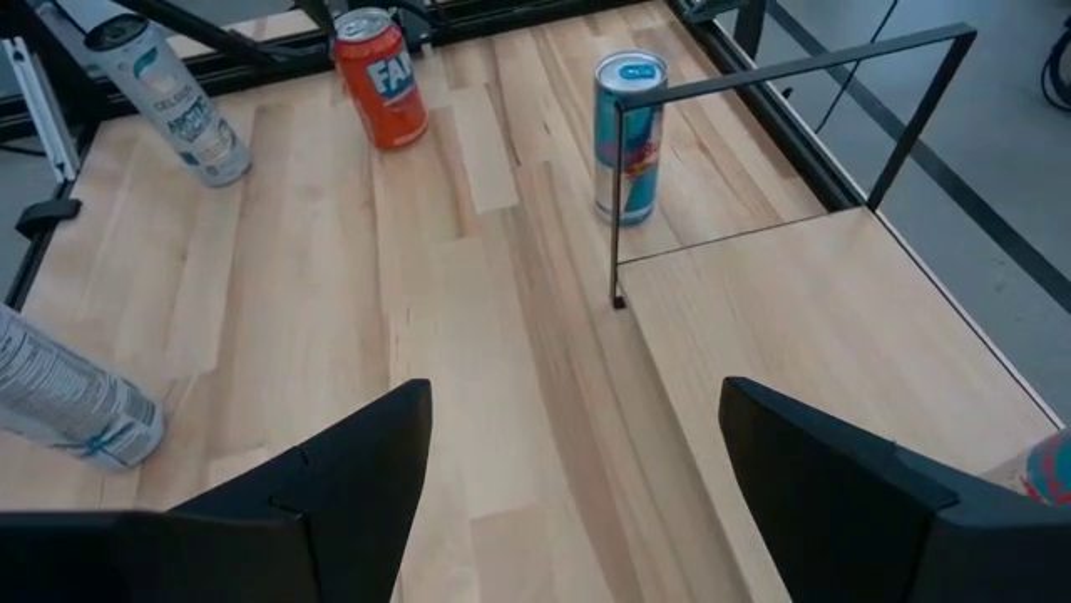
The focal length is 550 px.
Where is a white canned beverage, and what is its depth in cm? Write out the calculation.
Pixel: (72, 404)
Edges: (38, 443), (89, 360)
Apparent size = sqrt((89 - 38)**2 + (443 - 360)**2) = 97 px
Real size ~ 5.7 cm
Distance from the camera = focal length * real size / apparent size = 550 * 5.7 / 97 = 32.3 cm
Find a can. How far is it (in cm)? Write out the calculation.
Pixel: (139, 61)
Edges: (147, 119), (194, 78)
Apparent size = sqrt((194 - 147)**2 + (119 - 78)**2) = 62 px
Real size ~ 5.6 cm
Distance from the camera = focal length * real size / apparent size = 550 * 5.6 / 62 = 49.7 cm
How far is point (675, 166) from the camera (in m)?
0.52
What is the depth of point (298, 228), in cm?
51.9
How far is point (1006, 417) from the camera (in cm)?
30.6
